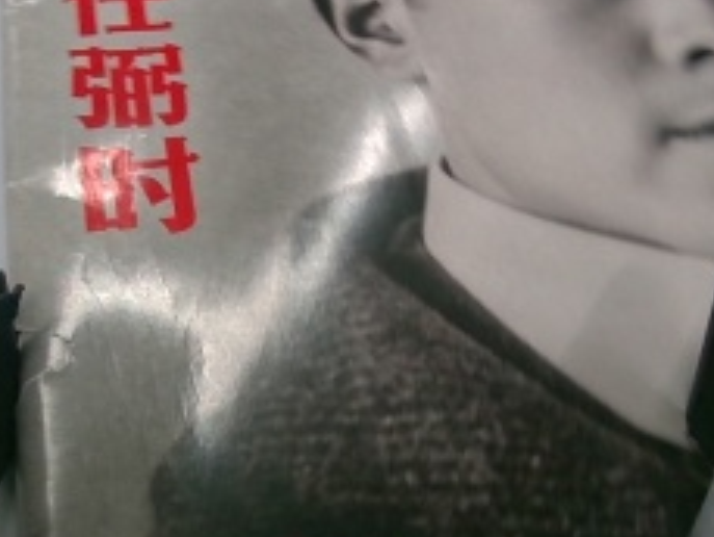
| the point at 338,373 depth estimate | 0.087 m. |
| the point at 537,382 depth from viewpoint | 0.091 m. |
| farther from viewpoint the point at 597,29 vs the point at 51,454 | The point at 597,29. |
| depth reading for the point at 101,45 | 0.102 m. |
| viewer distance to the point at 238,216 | 0.094 m. |
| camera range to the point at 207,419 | 0.082 m. |
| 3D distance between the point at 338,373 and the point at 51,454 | 0.036 m. |
